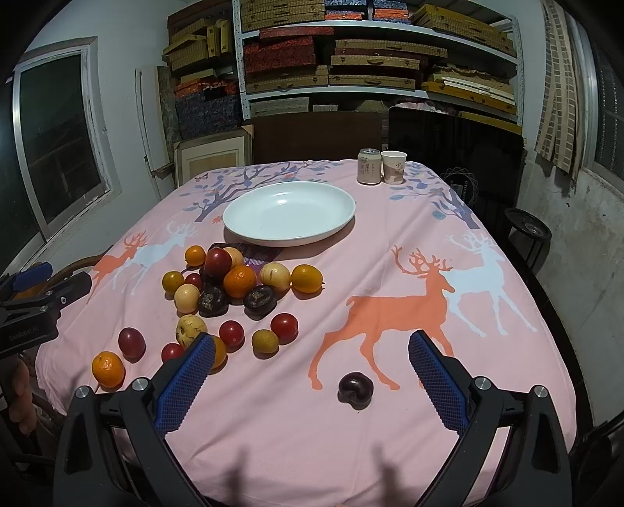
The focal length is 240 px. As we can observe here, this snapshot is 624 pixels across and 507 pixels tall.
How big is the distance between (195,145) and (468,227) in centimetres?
171.1

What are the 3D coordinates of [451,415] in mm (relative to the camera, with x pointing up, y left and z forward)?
(-51, -47, 60)

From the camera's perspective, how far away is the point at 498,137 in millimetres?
1024

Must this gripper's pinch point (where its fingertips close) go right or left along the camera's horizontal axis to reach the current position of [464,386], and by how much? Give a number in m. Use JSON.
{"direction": "right", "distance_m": 0.050}

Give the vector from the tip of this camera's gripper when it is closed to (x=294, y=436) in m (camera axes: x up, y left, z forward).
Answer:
(-0.114, 0.018, 0.043)

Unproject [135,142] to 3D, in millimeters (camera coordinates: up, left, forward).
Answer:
(822, 1190, 1111)

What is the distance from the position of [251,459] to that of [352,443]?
0.09 meters

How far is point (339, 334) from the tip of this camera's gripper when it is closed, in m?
0.14

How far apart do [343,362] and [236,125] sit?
1.71m

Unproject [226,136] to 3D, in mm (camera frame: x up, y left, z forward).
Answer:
(864, 585, 1365)

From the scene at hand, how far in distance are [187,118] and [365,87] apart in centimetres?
131.3

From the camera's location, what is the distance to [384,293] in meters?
0.31

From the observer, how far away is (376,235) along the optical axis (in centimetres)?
40.9

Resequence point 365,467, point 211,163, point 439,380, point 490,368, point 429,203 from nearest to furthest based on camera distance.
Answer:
point 439,380
point 365,467
point 490,368
point 429,203
point 211,163

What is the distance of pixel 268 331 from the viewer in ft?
0.81

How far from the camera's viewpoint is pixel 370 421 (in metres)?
0.18

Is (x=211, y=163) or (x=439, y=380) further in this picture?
(x=211, y=163)

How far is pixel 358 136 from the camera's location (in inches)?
51.58

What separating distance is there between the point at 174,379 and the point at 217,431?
0.513 feet

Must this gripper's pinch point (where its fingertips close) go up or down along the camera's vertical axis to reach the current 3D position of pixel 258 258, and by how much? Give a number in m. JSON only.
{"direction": "up", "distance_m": 0.048}

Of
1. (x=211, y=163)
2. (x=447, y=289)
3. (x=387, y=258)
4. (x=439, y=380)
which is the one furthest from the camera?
(x=211, y=163)

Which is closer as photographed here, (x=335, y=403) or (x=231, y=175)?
(x=335, y=403)

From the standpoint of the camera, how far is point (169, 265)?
38.2 cm

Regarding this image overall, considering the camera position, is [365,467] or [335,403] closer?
[365,467]

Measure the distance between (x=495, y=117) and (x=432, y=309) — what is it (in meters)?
1.68

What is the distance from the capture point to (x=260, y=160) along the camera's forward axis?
1.46m

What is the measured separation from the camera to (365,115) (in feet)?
4.04
